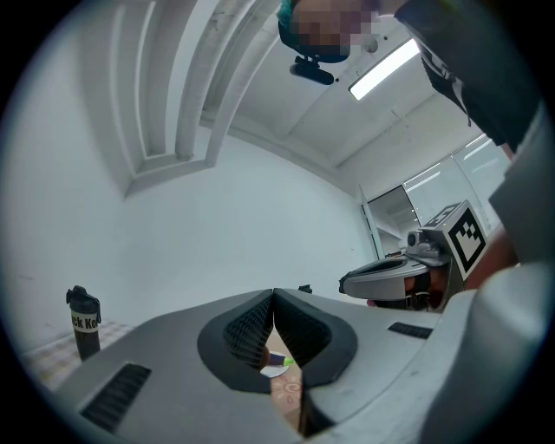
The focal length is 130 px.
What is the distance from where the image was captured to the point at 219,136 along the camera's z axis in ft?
2.40

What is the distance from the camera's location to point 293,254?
1.04m

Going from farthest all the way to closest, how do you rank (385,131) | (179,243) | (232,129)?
(385,131), (232,129), (179,243)

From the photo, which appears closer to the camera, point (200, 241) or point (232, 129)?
point (200, 241)

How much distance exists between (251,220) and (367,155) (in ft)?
8.20

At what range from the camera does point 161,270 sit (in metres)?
0.54

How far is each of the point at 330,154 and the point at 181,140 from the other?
103.75 inches

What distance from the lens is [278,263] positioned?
0.94 meters

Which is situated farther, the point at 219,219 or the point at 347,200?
the point at 347,200

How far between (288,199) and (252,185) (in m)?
0.38

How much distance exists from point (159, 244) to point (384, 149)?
3.14m

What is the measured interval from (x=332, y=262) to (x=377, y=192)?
1661 millimetres

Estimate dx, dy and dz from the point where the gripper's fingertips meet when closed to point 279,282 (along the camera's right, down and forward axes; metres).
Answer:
(0.004, 0.380, 0.776)

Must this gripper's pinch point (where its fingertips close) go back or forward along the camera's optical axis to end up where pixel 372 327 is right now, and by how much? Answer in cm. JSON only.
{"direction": "back", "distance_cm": 7.0}

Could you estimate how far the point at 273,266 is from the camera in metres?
0.91

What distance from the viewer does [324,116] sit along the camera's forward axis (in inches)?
68.39

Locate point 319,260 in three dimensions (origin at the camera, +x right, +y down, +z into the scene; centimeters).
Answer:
(39.2, 36.7, 117.7)

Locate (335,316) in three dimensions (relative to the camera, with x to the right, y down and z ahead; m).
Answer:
(0.028, 0.046, 0.053)

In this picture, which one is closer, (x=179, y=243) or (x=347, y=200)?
(x=179, y=243)

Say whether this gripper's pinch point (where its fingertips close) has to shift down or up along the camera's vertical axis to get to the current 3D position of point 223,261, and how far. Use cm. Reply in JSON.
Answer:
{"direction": "down", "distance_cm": 18.8}

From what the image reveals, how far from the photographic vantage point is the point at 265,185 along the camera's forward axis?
46.60 inches

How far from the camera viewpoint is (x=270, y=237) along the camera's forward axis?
3.256 feet

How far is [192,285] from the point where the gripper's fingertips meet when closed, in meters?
0.74

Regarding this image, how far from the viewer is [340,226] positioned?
161.2 cm

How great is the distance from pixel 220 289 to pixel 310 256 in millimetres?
787

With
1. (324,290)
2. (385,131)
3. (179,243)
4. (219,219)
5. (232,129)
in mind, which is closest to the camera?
(179,243)

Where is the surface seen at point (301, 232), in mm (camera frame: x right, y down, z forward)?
(214, 101, 1187)
